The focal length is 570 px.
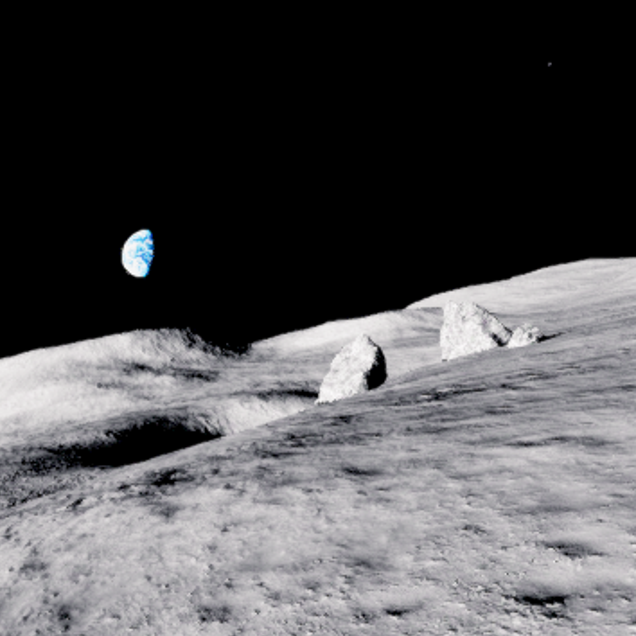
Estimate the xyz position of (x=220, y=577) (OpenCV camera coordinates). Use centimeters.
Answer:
(-140, 350, 825)

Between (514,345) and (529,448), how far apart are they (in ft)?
97.7

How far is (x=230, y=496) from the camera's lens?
40.6ft

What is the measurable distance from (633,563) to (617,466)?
2993 millimetres

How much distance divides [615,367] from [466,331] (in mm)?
41093

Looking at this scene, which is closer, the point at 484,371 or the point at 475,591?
the point at 475,591

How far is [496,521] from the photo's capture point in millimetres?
8069

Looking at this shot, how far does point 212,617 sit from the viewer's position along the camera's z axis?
712 cm

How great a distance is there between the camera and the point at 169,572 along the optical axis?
348 inches

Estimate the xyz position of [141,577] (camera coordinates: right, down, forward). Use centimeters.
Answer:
(-271, 384, 889)

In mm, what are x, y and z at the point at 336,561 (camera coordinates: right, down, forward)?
(171, 3088, 7941)

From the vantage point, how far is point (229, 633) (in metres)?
6.66

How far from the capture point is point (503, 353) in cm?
3631

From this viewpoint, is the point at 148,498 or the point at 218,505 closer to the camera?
the point at 218,505

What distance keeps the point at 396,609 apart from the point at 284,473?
282 inches

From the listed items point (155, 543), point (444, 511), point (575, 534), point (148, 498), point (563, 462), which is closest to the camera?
point (575, 534)

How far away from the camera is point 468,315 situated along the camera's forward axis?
58.6 meters

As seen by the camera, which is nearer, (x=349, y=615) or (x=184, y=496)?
(x=349, y=615)

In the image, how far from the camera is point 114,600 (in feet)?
27.0

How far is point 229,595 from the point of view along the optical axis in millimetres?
7628

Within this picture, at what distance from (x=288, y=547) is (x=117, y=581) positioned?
106 inches

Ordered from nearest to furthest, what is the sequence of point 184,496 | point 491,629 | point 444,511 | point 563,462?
point 491,629 → point 444,511 → point 563,462 → point 184,496

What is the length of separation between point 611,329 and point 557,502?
2746 cm
